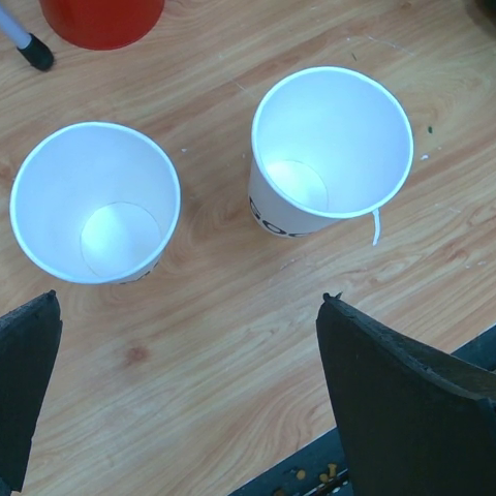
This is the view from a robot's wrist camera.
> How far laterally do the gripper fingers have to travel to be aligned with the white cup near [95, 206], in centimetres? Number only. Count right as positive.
-7.2
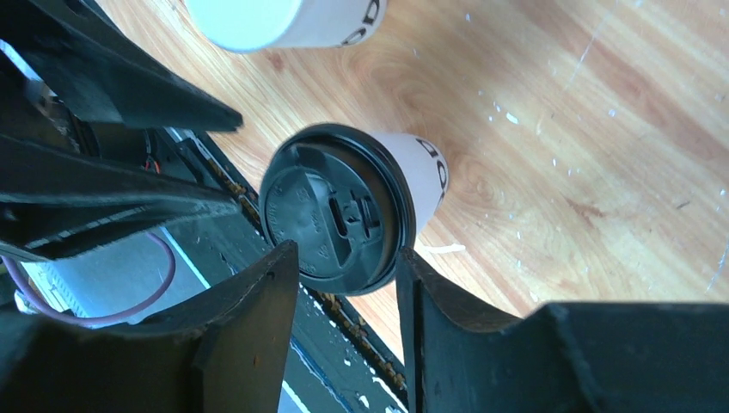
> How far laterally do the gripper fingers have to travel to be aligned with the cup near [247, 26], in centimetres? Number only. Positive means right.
-5.1
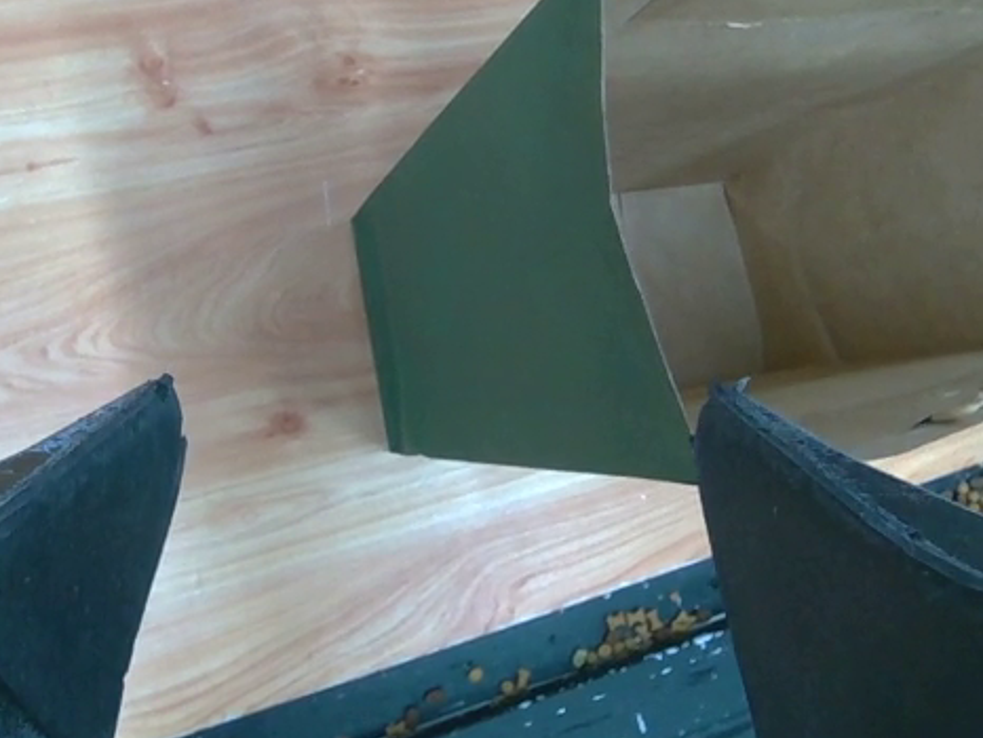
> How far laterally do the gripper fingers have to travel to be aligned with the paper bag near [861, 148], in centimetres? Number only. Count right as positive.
17.8
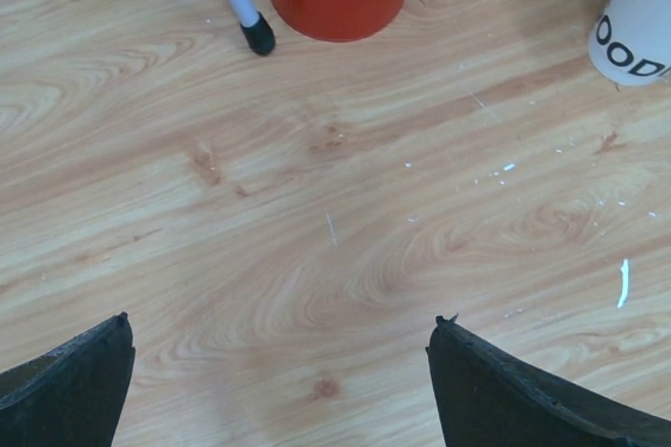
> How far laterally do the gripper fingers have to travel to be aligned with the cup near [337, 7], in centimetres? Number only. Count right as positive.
3.6
